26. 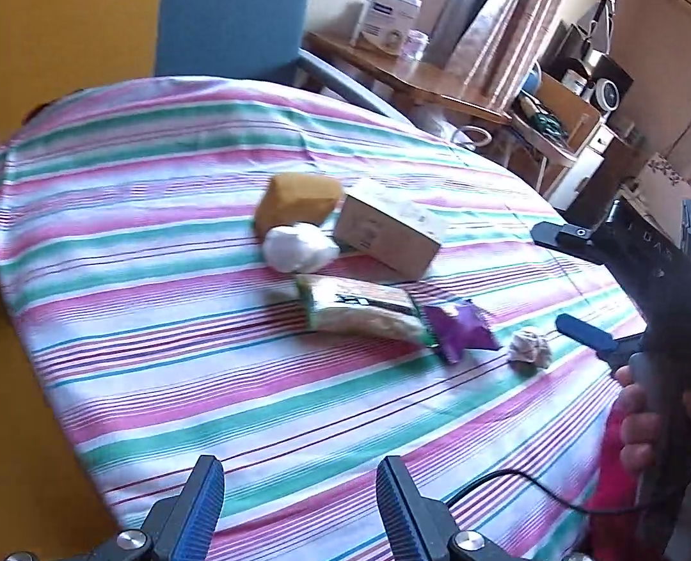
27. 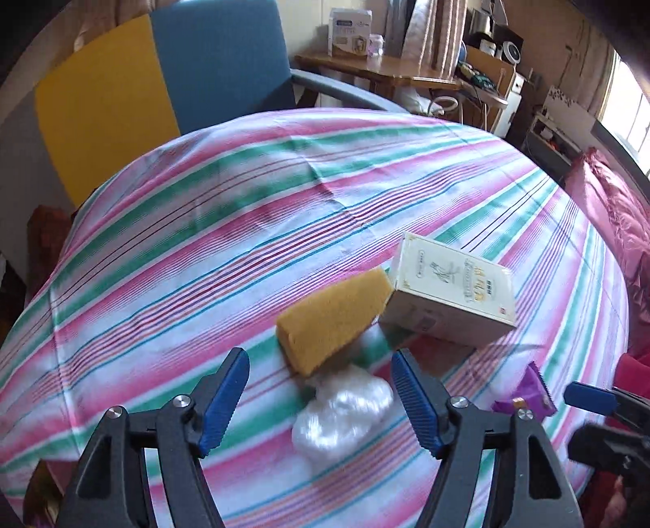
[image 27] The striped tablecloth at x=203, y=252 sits 210 millimeters from the camera.
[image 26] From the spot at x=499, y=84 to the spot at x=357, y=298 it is 1626 millimeters.
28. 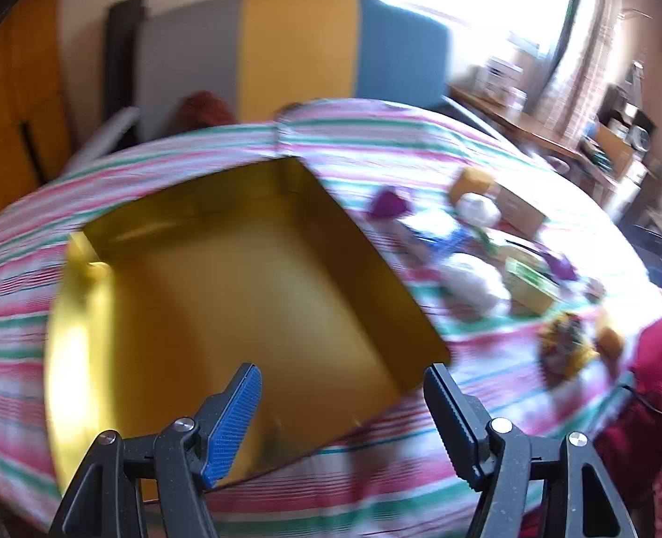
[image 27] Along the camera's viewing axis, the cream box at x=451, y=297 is 145 millimeters out.
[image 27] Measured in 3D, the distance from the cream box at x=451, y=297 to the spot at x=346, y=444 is 109 millimeters.
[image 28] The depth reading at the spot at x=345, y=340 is 228 millimeters.
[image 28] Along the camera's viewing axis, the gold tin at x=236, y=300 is 244 millimeters out.
